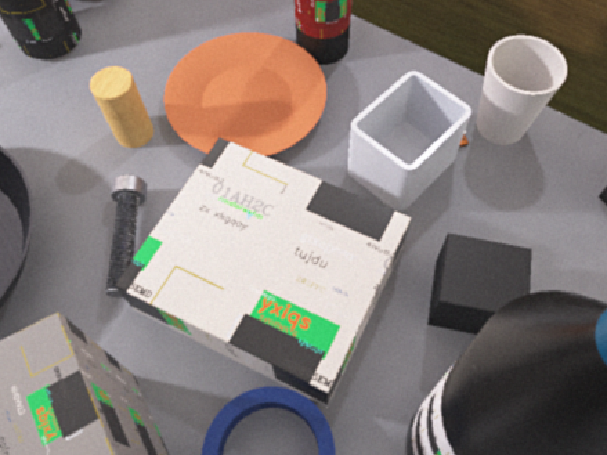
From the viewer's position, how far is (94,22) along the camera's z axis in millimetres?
686

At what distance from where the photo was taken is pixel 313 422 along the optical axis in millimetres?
452

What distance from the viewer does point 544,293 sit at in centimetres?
26.8

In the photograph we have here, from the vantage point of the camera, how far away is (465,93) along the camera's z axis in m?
0.627

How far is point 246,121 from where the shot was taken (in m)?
0.611

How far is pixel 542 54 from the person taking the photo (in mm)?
544

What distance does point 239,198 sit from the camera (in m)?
0.507

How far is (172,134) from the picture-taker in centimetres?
61.0

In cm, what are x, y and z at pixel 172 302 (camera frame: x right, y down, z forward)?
(-10.3, 5.8, 46.5)

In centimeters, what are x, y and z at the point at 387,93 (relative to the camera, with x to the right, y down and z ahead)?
(7.8, -12.4, 53.5)

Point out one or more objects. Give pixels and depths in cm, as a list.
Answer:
- box (476, 281): 46.2 cm
